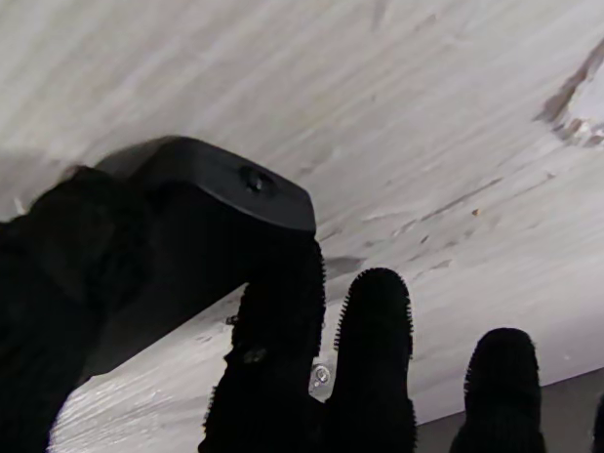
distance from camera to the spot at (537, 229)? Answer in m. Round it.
0.16m
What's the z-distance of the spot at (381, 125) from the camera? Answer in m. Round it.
0.11m
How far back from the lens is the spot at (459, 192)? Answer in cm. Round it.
13cm
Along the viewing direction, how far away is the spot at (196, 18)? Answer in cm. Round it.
8cm
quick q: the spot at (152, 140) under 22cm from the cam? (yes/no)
Yes
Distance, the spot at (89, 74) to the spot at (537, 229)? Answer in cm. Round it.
13cm
